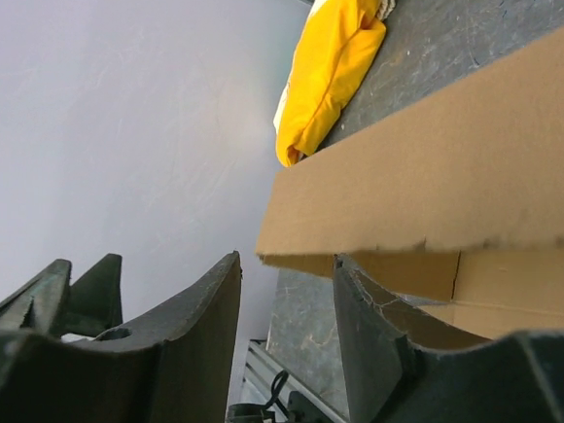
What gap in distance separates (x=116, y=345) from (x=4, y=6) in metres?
0.75

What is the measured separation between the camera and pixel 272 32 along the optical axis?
78.0 cm

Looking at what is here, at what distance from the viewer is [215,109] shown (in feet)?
2.39

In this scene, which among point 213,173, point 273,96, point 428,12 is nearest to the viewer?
point 428,12

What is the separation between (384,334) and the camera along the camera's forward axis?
73mm

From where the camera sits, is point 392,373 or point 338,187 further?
point 338,187

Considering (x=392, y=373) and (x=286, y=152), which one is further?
(x=286, y=152)

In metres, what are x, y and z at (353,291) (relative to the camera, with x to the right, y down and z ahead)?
(0.019, 0.022, 0.103)

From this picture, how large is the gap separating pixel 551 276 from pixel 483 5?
26.4cm

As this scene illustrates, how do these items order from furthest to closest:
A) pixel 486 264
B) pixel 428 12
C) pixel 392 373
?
1. pixel 428 12
2. pixel 486 264
3. pixel 392 373

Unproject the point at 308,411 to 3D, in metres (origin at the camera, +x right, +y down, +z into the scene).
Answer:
(0.035, 0.259, 0.482)

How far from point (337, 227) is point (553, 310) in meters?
0.18

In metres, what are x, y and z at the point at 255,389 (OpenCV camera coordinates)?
(-0.048, 0.318, 0.669)

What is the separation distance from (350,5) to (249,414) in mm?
493

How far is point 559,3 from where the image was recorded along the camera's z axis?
0.951ft

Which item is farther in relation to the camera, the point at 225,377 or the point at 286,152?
the point at 286,152

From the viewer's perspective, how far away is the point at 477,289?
302 millimetres

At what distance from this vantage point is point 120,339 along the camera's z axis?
6.8cm

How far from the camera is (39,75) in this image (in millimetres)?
613

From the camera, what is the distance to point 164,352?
5.7cm

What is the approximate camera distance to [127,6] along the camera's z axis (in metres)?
0.67

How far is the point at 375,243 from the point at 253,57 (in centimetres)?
69.8

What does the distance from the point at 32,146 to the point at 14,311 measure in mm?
445
